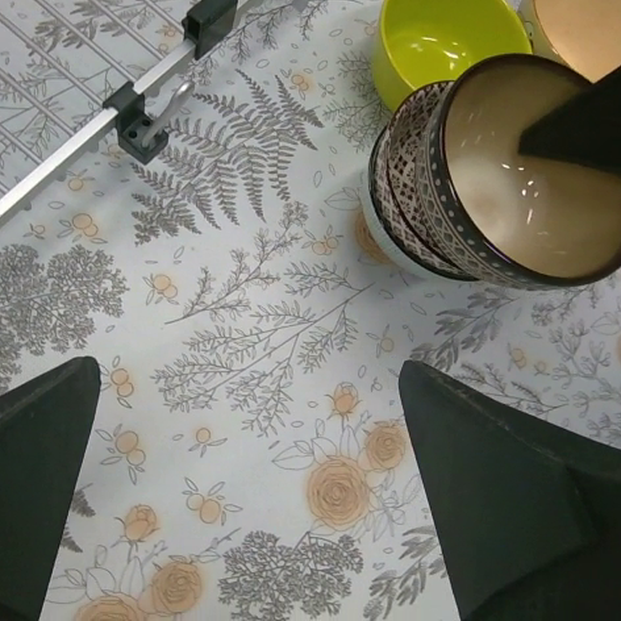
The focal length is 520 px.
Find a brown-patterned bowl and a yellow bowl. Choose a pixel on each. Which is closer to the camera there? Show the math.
Brown-patterned bowl: at (528, 223), depth ~ 25.4 cm
Yellow bowl: at (434, 32), depth ~ 38.0 cm
Depths: 25.4 < 38.0
Closer: brown-patterned bowl
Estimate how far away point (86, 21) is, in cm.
33.7
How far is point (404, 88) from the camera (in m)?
0.326
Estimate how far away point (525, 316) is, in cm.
36.5
